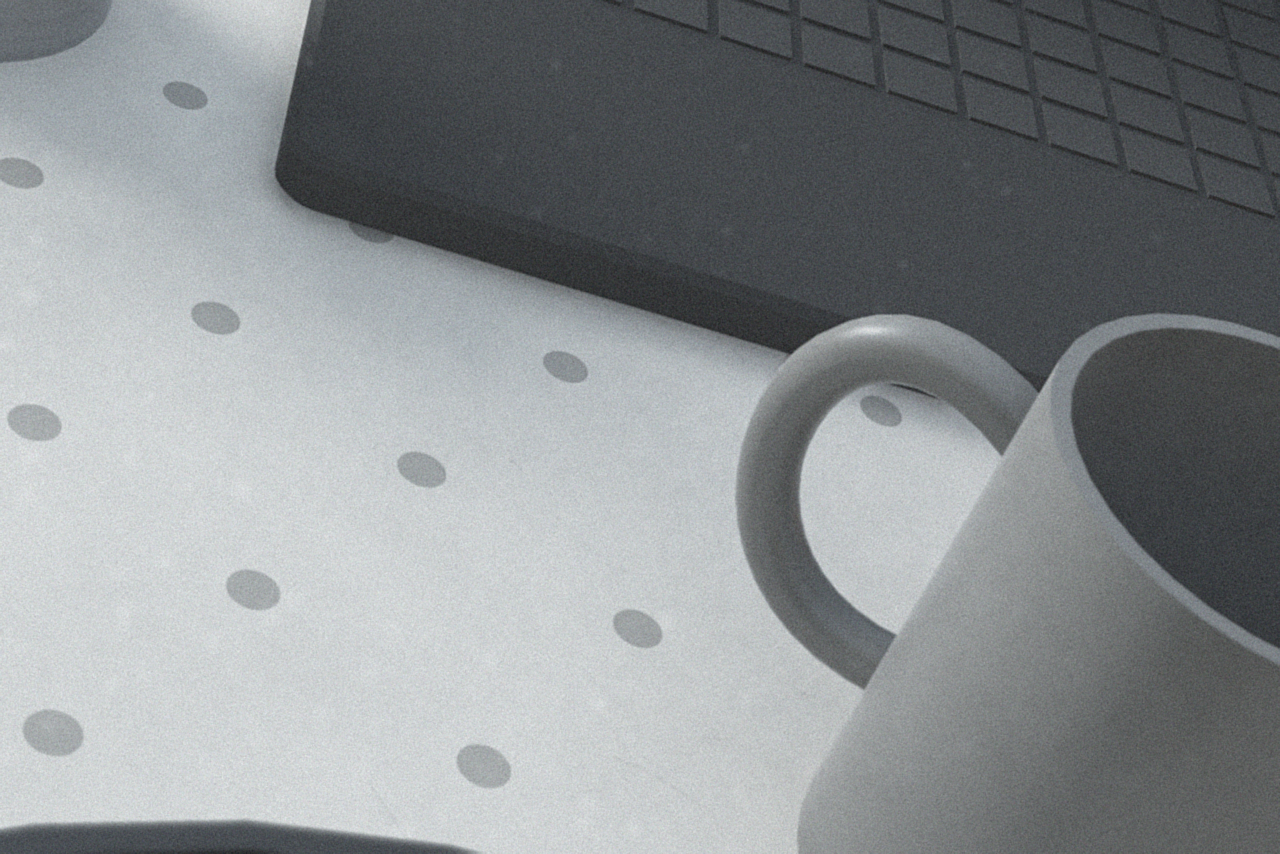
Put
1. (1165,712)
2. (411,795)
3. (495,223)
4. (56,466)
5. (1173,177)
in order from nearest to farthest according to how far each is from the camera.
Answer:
(1165,712) → (411,795) → (56,466) → (495,223) → (1173,177)

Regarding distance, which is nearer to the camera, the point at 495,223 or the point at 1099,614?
the point at 1099,614

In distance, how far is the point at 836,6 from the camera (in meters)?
0.580

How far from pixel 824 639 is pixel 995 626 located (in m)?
0.054

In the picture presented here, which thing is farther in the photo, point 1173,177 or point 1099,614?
point 1173,177

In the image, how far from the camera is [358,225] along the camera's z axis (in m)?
0.481

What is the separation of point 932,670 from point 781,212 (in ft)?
0.531

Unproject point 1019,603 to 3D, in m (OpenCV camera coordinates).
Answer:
(0.050, 0.023, 0.350)

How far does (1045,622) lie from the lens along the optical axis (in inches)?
13.63

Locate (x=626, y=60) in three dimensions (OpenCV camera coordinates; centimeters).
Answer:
(-0.3, -7.4, 53.3)

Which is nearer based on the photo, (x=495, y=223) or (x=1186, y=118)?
(x=495, y=223)

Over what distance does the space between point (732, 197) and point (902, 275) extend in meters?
0.036

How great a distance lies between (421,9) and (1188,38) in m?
0.206

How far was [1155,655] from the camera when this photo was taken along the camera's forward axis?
1.097ft

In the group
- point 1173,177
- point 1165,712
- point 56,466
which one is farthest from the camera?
point 1173,177

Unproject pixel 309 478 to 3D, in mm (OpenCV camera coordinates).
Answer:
(-53, 8, 425)

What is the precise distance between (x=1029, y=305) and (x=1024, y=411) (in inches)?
5.88

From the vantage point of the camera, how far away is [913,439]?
19.37 inches

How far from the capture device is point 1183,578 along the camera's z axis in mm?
411

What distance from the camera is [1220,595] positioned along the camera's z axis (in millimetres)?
410

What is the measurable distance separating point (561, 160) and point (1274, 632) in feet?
0.544

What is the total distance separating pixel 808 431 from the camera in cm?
39.5

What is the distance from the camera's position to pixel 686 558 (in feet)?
1.455
